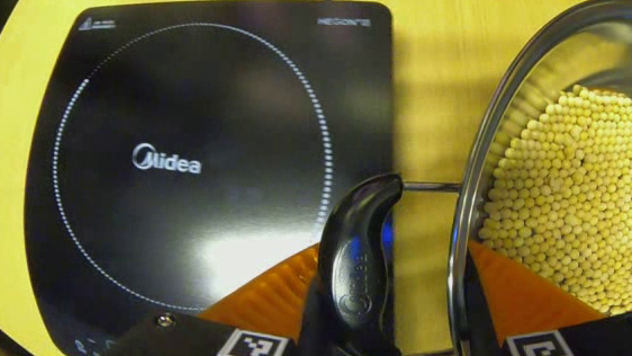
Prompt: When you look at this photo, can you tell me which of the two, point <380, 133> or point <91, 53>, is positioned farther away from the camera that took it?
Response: Point <91, 53>

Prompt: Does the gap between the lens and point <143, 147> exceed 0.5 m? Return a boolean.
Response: False

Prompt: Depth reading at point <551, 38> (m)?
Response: Around 0.111 m

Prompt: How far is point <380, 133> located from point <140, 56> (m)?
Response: Around 0.173 m

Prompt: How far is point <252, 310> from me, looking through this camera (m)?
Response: Around 0.103 m

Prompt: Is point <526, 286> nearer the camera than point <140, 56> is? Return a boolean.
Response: True

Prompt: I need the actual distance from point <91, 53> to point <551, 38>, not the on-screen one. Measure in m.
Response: Around 0.295 m

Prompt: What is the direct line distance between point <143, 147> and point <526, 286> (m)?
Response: Around 0.210 m

